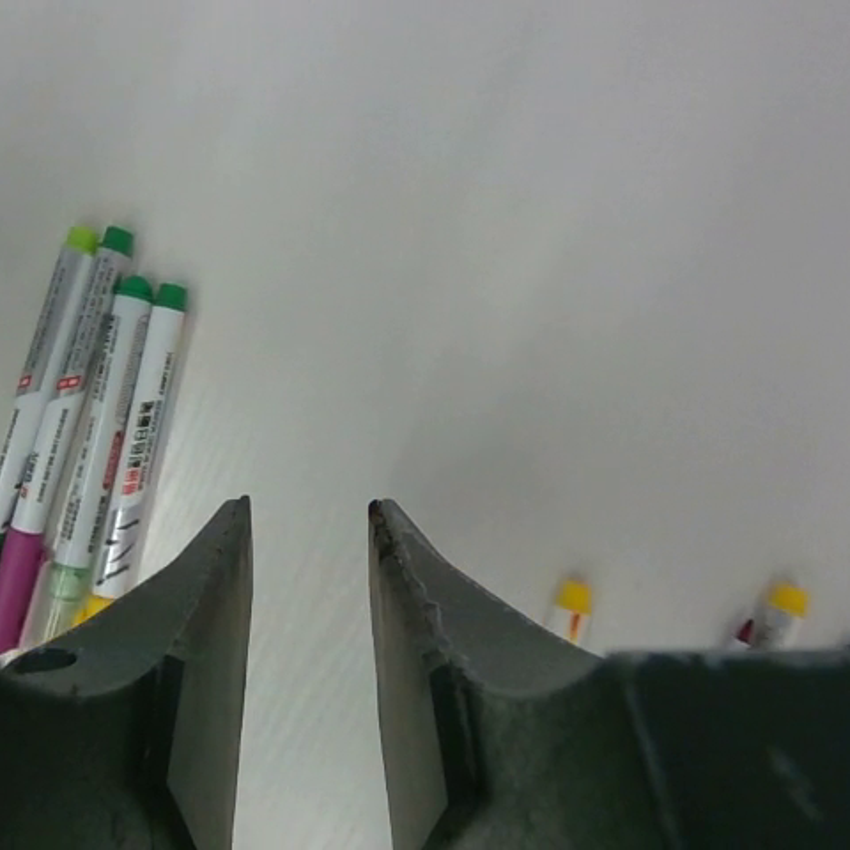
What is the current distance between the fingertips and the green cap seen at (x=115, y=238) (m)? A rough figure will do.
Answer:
Approximately 0.13 m.
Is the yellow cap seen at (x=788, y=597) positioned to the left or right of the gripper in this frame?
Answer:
Right.
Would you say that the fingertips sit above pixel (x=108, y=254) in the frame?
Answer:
No.
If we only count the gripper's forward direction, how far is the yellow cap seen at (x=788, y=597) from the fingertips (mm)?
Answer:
Approximately 24 mm.
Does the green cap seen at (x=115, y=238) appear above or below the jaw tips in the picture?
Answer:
Above.
